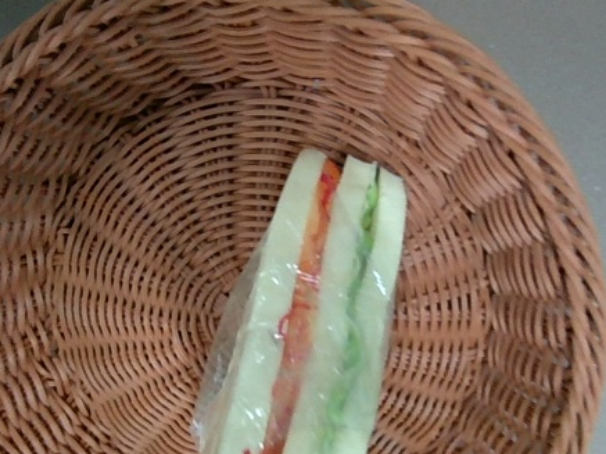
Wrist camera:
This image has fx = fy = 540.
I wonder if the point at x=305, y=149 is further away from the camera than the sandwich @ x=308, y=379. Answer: yes
